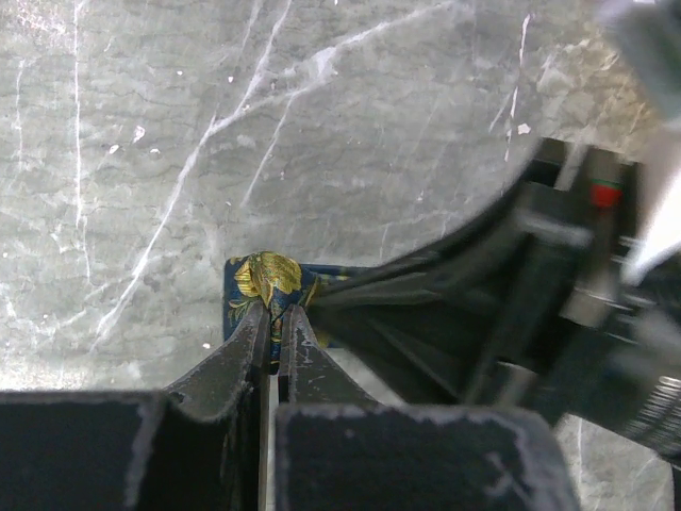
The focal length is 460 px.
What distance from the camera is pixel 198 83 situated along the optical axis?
20.6 cm

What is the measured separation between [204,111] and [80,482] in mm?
202

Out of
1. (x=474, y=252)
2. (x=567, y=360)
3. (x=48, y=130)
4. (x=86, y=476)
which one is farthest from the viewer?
(x=48, y=130)

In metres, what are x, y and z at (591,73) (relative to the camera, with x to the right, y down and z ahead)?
(0.147, -0.107, 0.283)

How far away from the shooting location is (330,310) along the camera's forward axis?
19.2 cm

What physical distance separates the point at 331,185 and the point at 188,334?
0.329 ft

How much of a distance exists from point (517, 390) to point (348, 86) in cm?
16.0

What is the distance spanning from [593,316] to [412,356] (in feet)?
0.25

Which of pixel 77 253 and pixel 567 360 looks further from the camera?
pixel 77 253

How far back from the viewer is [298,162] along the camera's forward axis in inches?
8.84

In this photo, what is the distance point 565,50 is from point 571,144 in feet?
0.17

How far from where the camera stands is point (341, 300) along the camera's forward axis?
189 mm

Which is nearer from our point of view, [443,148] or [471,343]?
[471,343]

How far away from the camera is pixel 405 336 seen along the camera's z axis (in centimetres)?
17.7

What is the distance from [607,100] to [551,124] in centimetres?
4.3

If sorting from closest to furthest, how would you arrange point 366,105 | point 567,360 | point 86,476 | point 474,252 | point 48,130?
1. point 86,476
2. point 567,360
3. point 474,252
4. point 48,130
5. point 366,105

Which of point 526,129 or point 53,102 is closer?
point 53,102

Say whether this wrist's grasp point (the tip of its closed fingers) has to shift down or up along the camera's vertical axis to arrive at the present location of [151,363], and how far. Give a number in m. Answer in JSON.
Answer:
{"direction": "down", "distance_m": 0.032}

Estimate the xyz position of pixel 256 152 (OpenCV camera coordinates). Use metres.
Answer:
(-0.040, -0.049, 0.217)

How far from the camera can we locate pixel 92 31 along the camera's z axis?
0.622ft

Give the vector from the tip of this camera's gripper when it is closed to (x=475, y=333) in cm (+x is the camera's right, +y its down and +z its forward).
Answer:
(6.4, 0.8, 1.1)

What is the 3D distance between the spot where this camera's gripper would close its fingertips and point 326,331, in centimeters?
5.5

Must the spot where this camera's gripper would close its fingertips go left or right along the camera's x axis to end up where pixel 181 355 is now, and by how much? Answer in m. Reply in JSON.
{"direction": "left", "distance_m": 0.056}

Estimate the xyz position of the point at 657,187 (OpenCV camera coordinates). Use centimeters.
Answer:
(7.6, -1.6, 11.7)

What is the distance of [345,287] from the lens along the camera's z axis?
0.20m

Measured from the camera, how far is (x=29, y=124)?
7.21 inches

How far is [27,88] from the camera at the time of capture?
182 millimetres
